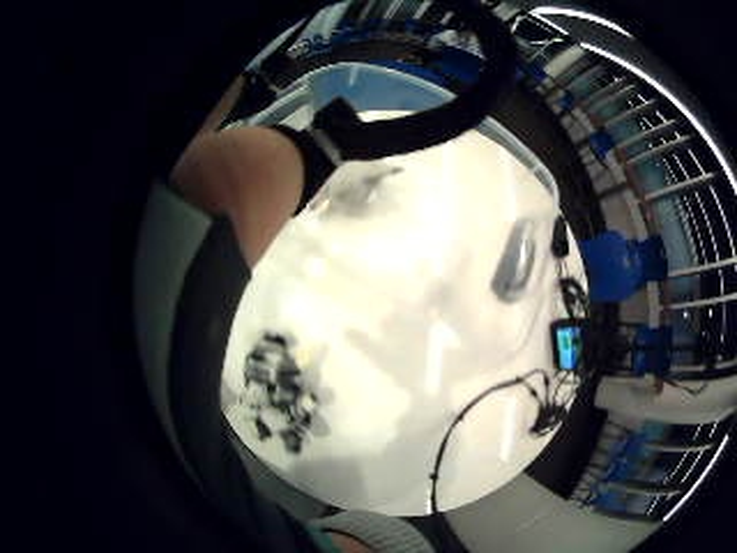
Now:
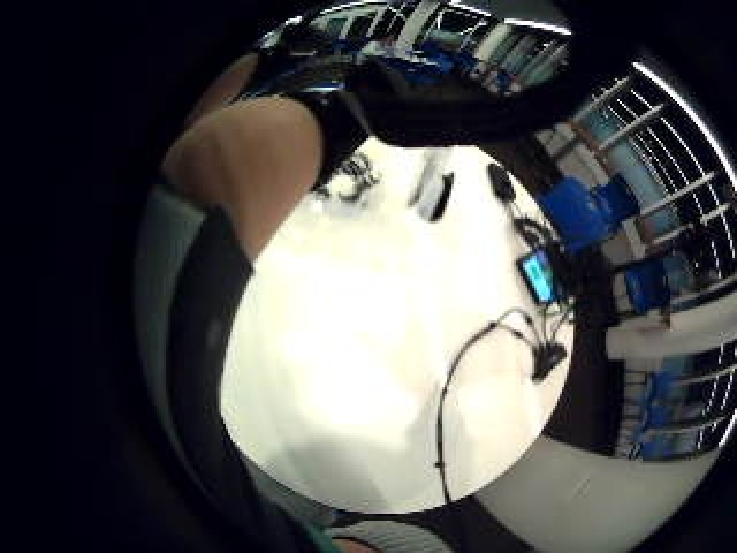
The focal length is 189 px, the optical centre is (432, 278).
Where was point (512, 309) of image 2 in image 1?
[537, 370]
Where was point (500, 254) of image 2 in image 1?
[540, 312]
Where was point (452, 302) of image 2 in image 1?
[490, 361]
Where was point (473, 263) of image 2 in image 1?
[515, 320]
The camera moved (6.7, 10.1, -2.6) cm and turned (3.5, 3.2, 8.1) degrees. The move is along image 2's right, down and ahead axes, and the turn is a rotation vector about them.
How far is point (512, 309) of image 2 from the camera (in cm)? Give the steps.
Match in image 1: (537, 370)
Lens distortion: too large to triangulate
Estimated depth: about 34.3 cm
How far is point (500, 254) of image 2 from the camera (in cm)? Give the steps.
Match in image 1: (540, 312)
Lens distortion: too large to triangulate
Estimated depth: about 37.3 cm
